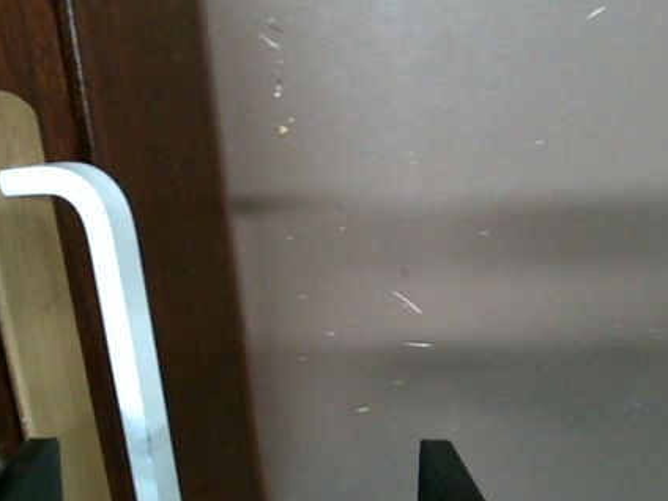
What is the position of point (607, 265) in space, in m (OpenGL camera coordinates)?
(0.120, -0.006, -0.281)

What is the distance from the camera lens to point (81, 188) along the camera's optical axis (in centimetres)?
15.0

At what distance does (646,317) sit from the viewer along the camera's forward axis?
0.930 feet

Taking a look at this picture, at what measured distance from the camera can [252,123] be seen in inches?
11.65

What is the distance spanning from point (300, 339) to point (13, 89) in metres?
0.199

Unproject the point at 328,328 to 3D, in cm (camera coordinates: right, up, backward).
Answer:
(-0.3, -4.0, -31.6)

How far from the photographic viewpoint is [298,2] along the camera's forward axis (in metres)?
0.277

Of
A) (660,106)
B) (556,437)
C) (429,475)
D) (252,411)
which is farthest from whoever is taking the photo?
(252,411)

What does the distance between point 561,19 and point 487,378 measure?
0.545 feet

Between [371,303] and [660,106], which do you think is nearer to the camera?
[660,106]

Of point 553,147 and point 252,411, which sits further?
point 252,411

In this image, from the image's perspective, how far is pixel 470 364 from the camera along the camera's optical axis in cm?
30.6

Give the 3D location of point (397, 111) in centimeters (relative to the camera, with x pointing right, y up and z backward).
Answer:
(2.9, 6.4, -28.1)

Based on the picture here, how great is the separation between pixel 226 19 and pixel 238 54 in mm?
17

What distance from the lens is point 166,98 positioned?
249 mm

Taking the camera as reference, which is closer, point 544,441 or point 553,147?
point 553,147

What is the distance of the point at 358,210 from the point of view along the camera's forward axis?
0.297m

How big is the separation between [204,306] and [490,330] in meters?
0.136

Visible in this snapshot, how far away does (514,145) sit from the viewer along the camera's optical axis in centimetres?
27.5

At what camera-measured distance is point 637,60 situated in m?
0.257

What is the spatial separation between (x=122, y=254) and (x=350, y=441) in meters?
0.212

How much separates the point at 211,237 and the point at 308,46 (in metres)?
0.101

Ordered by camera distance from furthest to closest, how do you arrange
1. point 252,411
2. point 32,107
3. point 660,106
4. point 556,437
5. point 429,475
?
point 252,411, point 556,437, point 660,106, point 32,107, point 429,475
